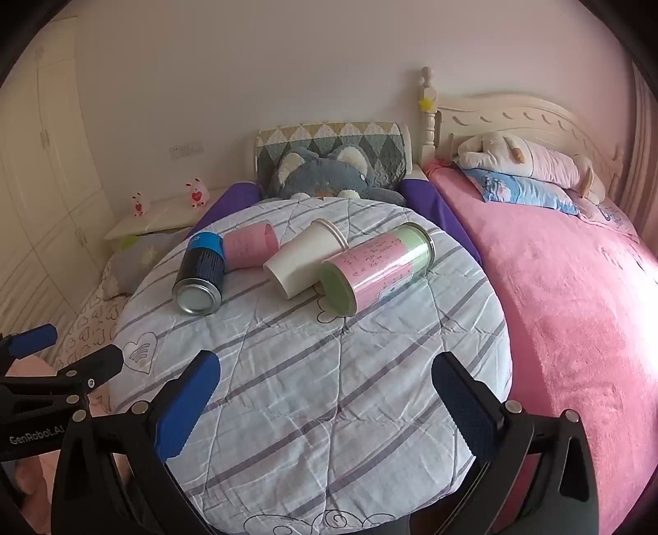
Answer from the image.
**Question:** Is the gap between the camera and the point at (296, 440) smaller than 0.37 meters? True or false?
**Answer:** true

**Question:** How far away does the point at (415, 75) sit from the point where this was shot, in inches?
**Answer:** 33.8 inches

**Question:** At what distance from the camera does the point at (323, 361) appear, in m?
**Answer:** 0.245 meters

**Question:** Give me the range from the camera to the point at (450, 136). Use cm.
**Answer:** 100.5 centimeters

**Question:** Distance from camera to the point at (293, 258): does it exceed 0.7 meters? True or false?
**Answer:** false

